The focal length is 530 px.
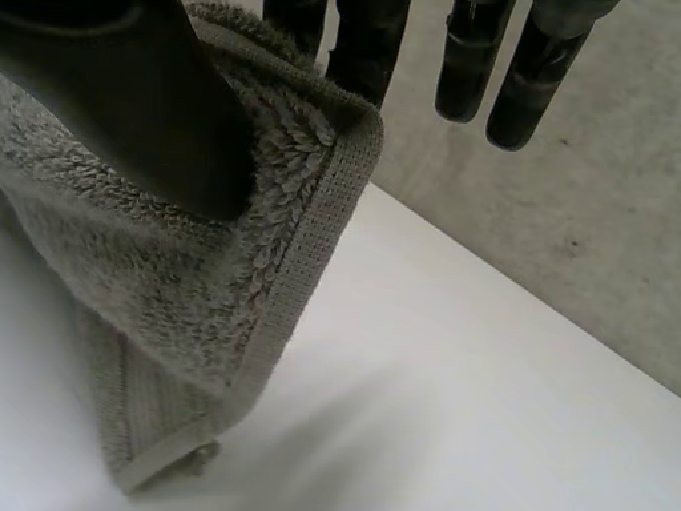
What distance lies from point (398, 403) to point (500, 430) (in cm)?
9.1

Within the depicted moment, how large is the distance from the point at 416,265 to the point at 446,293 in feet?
0.149

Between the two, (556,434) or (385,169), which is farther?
(385,169)

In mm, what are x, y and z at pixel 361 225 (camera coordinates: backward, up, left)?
(-589, 33, -22)

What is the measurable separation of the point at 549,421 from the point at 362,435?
0.195 meters

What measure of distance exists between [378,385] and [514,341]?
0.205 metres

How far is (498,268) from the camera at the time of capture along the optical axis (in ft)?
2.203

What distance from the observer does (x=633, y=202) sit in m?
0.588

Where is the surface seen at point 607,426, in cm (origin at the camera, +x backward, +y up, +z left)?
(-47.6, -15.1, -23.5)

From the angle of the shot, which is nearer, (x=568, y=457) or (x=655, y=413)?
(x=568, y=457)

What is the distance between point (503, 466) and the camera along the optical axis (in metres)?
0.371

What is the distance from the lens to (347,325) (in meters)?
0.416

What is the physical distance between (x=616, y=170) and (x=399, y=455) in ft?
1.413

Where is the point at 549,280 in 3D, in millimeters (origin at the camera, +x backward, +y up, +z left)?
(-643, -29, -249)

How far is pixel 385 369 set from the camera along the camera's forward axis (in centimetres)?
39.3

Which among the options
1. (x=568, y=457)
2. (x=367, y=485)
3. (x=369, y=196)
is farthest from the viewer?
(x=369, y=196)

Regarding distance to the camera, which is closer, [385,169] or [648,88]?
[648,88]

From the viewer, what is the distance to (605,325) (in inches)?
24.36

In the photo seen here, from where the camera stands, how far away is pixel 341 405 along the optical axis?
0.341m

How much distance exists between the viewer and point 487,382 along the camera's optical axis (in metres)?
0.442

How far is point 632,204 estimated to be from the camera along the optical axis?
589 mm

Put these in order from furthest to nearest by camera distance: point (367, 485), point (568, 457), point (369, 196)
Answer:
point (369, 196) → point (568, 457) → point (367, 485)

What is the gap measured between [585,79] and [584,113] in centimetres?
3.7
